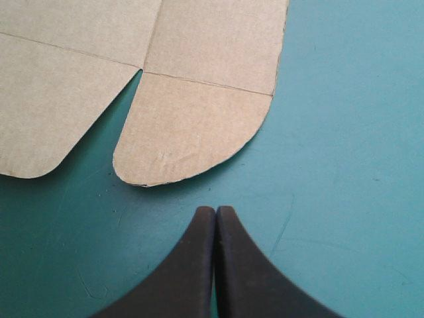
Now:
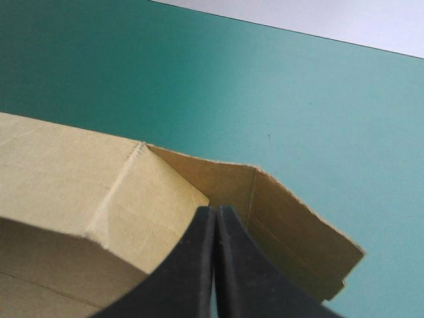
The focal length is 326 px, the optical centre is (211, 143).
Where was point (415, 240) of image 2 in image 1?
out of view
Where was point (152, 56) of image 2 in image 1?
out of view
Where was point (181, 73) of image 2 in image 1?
out of view
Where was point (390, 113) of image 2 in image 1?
out of view
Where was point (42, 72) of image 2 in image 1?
out of view
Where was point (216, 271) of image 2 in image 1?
on the gripper
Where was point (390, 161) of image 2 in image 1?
out of view
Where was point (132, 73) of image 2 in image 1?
out of view
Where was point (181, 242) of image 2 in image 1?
on the gripper
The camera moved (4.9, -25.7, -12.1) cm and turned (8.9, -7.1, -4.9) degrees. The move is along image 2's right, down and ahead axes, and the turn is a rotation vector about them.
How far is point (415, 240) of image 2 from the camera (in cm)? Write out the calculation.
Same point in image 1: out of view, so can't triangulate
Depth ≈ 40.9 cm
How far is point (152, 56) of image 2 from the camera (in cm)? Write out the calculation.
Same point in image 1: out of view, so can't triangulate
Depth ≈ 56.3 cm
